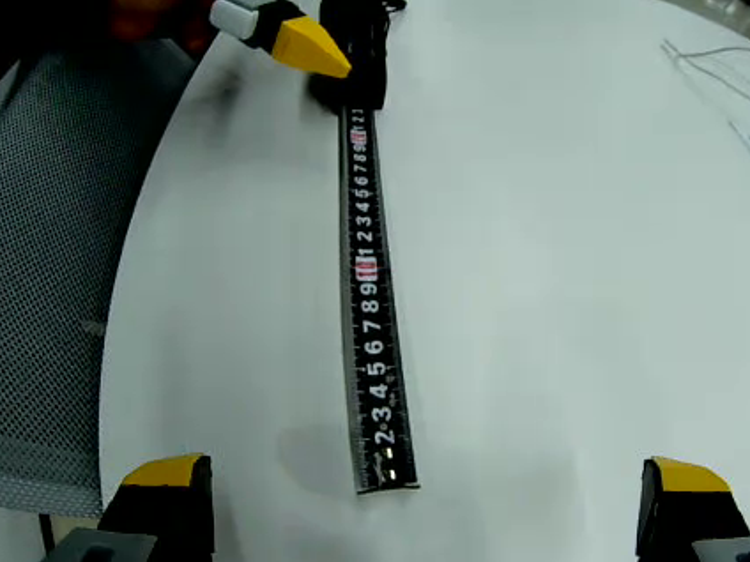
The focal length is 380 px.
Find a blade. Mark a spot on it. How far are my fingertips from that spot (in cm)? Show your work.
Where the fingertips would meet: at (439, 446), depth: about 12.5 cm
Blade: at (372, 306), depth: about 16.9 cm
Ahead = object depth - fingertip depth = 16.9 - 12.5 = 4.4 cm
Right of the fingertips: about -2.9 cm
Down from the fingertips: about -4.7 cm
Total distance = sqrt(ahead^2 + right^2 + down^2) = sqrt(4.4^2 + (-2.9)^2 + (-4.7)^2) = 7.1 cm
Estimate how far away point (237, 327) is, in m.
0.169
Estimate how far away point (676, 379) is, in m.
0.161
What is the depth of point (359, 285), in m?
0.172
